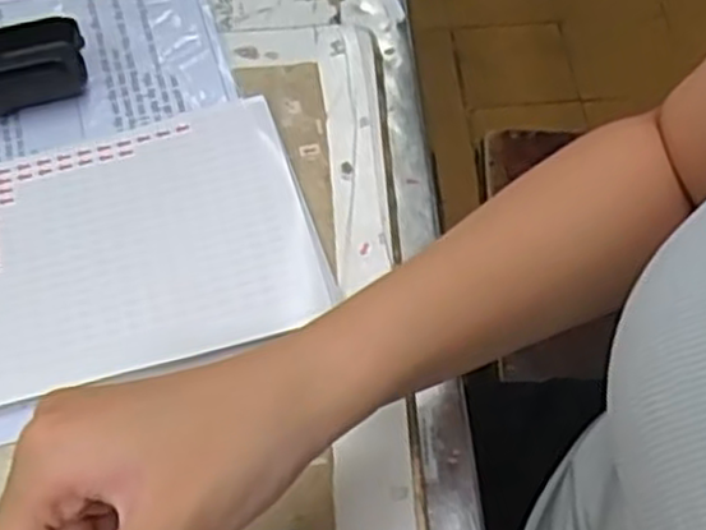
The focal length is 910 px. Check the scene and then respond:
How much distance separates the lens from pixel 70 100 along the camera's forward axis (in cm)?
52.2

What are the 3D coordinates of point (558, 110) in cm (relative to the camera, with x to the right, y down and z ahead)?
(35.5, -26.7, 158.0)

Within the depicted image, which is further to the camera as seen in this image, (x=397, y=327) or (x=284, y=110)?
(x=284, y=110)

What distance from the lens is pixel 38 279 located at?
0.456 m

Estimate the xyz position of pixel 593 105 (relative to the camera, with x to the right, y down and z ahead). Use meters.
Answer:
(0.412, -0.274, 1.568)

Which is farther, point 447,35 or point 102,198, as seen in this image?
point 447,35

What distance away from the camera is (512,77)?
5.279ft

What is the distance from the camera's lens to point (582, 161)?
0.409 m

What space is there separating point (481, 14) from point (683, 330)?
5.047 ft

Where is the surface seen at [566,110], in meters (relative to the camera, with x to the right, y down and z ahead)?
(0.367, -0.266, 1.571)

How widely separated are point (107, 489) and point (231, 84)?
312mm

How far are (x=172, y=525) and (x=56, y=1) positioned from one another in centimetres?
40.6

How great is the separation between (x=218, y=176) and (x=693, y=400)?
311 millimetres

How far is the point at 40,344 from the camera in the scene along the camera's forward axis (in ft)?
1.419

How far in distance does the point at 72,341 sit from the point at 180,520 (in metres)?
0.201

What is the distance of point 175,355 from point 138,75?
0.197 metres

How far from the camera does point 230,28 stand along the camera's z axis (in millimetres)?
559

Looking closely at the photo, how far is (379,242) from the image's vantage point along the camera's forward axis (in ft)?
1.540

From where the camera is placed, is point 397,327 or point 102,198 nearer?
point 397,327

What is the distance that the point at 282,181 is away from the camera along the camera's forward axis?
19.18 inches

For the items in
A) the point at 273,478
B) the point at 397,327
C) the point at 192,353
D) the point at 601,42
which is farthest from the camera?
the point at 601,42

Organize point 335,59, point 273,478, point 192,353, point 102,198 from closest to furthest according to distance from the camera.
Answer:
point 273,478 → point 192,353 → point 102,198 → point 335,59

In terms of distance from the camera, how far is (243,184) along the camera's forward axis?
48.6cm
